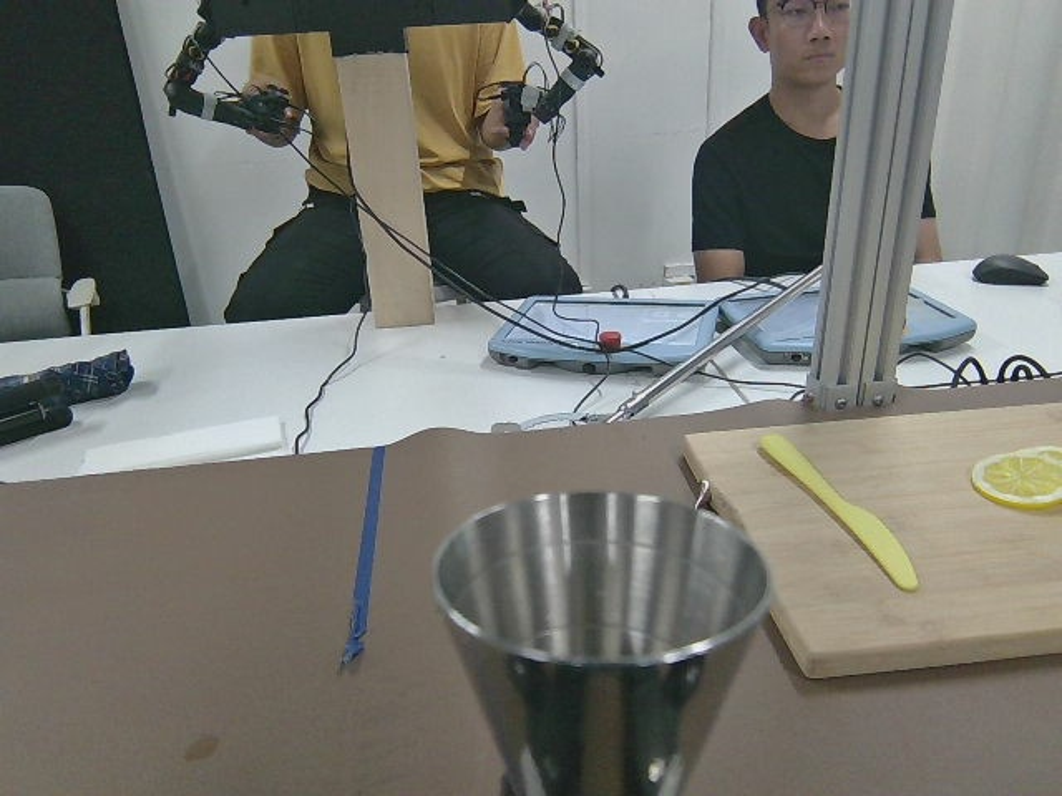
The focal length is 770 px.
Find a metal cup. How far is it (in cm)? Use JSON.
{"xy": [603, 609], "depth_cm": 12.4}
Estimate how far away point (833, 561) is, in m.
0.44
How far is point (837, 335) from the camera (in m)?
0.62
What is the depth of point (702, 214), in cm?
150.9
